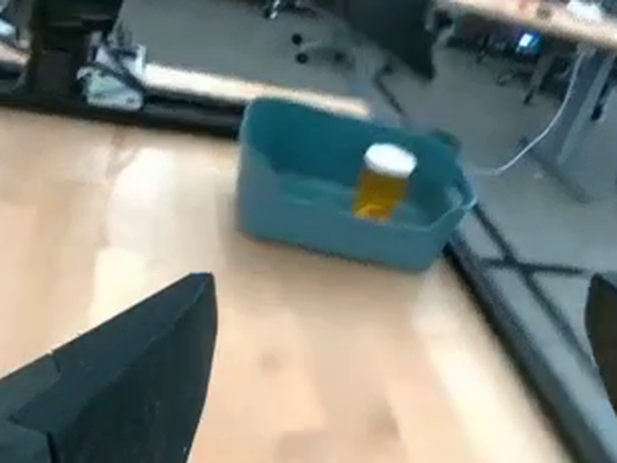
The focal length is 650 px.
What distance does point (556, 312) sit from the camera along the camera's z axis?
2150 mm

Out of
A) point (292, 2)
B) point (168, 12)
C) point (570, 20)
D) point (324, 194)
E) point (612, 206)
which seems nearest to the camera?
point (324, 194)

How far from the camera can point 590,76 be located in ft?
10.253

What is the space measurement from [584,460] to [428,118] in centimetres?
312.4

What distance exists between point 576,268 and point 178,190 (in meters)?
2.173

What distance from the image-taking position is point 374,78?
361.2 centimetres

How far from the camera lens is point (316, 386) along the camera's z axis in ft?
1.377

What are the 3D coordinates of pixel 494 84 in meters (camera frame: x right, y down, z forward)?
(1.267, -1.002, 4.297)

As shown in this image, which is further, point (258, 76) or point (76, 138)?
point (258, 76)

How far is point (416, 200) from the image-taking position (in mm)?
642

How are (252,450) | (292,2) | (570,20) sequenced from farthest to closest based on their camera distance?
(292,2) > (570,20) > (252,450)

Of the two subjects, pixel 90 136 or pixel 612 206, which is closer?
pixel 90 136

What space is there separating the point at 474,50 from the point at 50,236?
4406 millimetres

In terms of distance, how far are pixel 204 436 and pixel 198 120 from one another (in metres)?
0.377

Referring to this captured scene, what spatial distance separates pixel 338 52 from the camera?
12.322 feet

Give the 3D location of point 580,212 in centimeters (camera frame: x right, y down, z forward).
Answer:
(123.2, -8.7, 287.4)

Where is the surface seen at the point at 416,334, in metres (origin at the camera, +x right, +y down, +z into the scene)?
(0.081, 0.077, 0.489)

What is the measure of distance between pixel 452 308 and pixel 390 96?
3.096m

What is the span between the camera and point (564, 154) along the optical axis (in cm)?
330.3

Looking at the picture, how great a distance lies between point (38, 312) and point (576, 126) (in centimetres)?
328.3

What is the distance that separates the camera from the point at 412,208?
0.643m

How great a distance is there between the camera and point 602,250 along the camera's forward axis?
259.0 cm

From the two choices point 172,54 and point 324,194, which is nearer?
point 324,194
